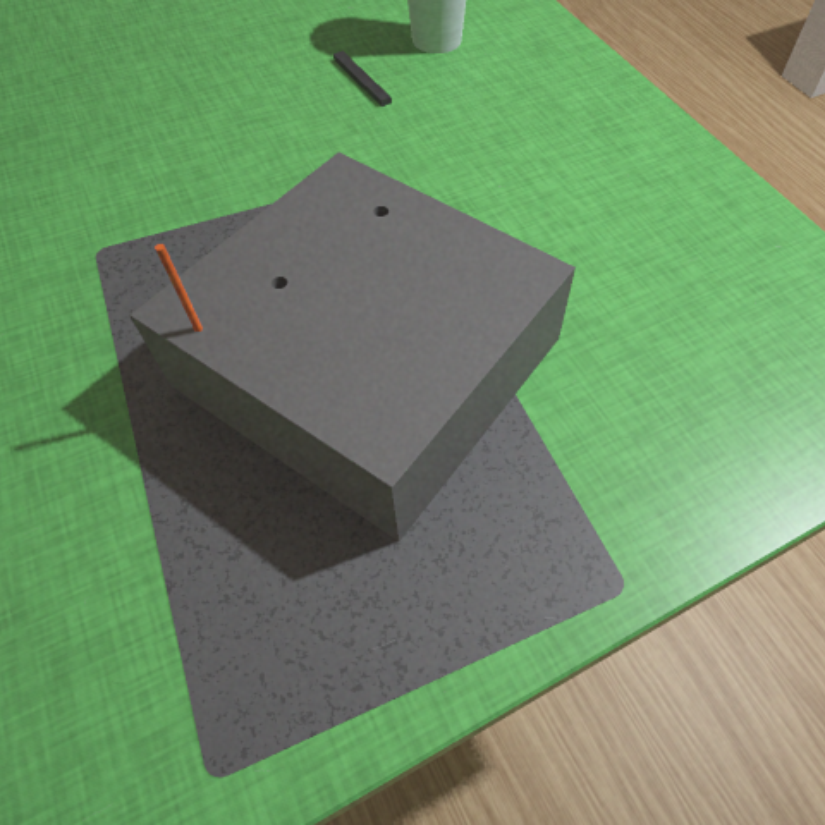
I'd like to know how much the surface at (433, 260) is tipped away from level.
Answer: approx. 0°
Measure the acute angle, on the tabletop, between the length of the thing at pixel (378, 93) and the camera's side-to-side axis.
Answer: approx. 58°
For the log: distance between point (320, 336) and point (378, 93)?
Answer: approx. 0.35 m
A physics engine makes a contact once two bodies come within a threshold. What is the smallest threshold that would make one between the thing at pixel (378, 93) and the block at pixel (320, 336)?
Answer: approx. 0.17 m
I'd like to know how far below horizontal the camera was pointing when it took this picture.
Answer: approx. 57°
